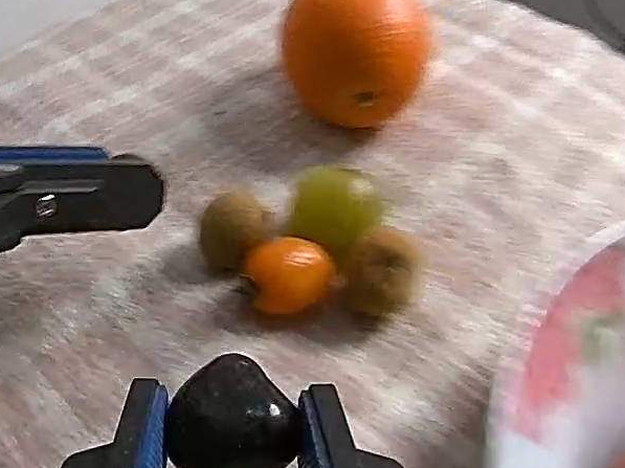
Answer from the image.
Suppose the image is rotated 180 degrees. Which of the green fruit at pixel (334,208) or the dark avocado at pixel (232,421) would end up nearer the top edge? Answer: The dark avocado
To pass between the dark avocado at pixel (232,421) and the green fruit at pixel (334,208) without going around either, which side of the dark avocado at pixel (232,421) should the fingers skim past, left or right? Answer: Right
If crop_x is updated from the dark avocado at pixel (232,421)'s center x to the green fruit at pixel (334,208)'s center x, does the crop move toward the left or right? Answer: Right
Relative to the dark avocado at pixel (232,421), does the green fruit at pixel (334,208) belong to the background or the foreground of the shot? Answer: The background
If the loose orange at pixel (358,44) were perfectly sharp in this shot, would any blur on the dark avocado at pixel (232,421) come from it being behind the focus or in front of the focus? Answer: In front of the focus
